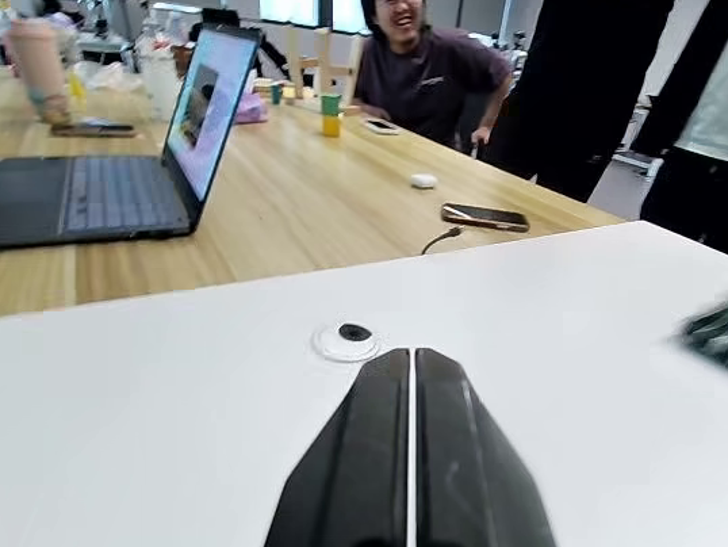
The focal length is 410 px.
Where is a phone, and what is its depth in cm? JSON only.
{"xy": [505, 221], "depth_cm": 64.1}
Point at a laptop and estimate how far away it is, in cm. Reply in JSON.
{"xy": [69, 194], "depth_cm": 49.6}
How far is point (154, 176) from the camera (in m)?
0.576
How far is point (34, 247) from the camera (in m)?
0.409
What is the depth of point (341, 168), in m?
0.777
